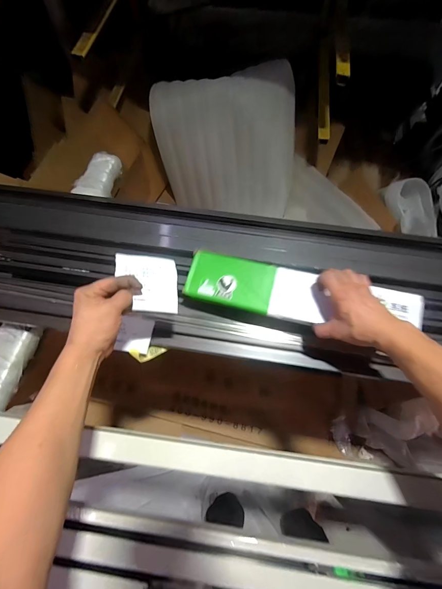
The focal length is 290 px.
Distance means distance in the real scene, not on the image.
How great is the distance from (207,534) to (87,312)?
0.39 m

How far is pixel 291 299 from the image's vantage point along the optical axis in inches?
21.25

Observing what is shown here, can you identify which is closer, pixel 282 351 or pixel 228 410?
pixel 282 351

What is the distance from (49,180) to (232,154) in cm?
74.5

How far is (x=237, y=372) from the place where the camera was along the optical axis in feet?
4.30

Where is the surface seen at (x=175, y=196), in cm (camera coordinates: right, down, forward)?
(-21.9, -47.3, 141.0)

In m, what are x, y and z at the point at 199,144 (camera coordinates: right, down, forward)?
(-0.094, -0.646, 1.253)

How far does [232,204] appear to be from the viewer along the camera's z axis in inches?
54.01

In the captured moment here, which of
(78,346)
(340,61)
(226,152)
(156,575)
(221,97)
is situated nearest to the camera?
(78,346)

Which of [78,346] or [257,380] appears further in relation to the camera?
[257,380]

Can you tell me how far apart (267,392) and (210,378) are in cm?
26.1

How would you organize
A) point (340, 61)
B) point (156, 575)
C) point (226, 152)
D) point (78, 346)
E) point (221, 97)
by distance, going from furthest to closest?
point (226, 152), point (221, 97), point (340, 61), point (156, 575), point (78, 346)

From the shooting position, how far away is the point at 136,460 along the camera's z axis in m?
0.48

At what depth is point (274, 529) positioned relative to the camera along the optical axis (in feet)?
3.84

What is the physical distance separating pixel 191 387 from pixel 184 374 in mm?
65

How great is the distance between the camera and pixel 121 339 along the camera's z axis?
1.850ft

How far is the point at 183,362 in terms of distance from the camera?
1275 millimetres

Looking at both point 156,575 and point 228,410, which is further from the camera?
point 228,410

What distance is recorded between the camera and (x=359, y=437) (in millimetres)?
1214

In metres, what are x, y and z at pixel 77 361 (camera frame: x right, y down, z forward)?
(-0.185, 0.087, 0.374)

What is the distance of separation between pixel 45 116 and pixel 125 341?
1.36m

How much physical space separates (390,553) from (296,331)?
1125mm

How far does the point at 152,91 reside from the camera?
113.8 cm
